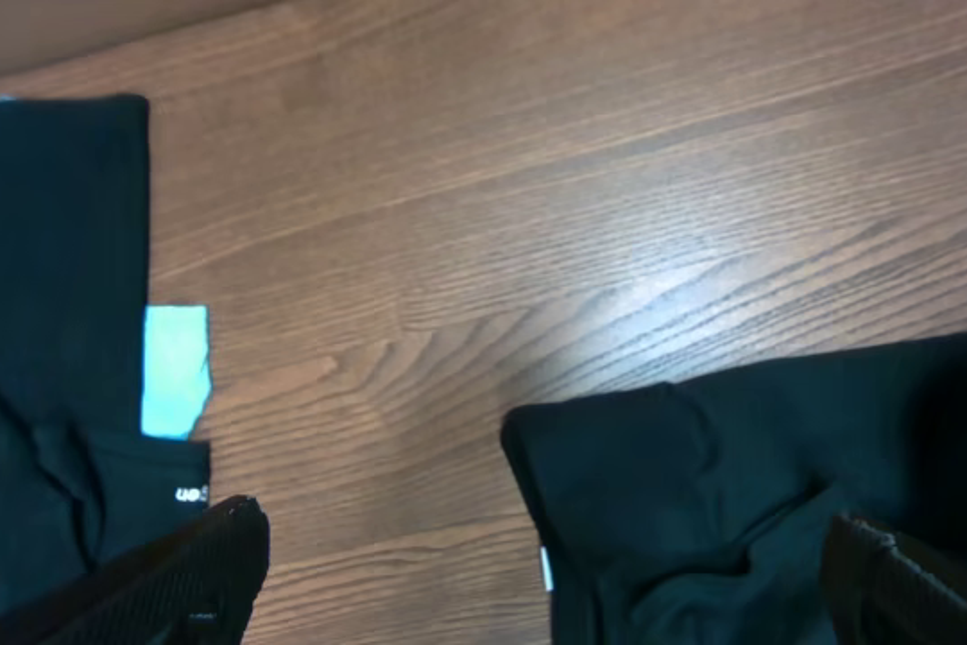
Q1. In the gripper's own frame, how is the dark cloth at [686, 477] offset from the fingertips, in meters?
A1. Move the gripper 0.080m to the right, 0.156m down and 0.193m forward.

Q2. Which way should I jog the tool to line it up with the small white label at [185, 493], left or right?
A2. That's left.

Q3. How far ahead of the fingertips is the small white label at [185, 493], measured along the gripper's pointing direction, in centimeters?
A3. 21.1cm in the pointing direction.

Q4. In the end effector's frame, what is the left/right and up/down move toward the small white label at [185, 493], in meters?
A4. You'd move 0.232m to the left and 0.187m down.

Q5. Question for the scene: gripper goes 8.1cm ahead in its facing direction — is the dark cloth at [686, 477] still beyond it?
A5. Yes

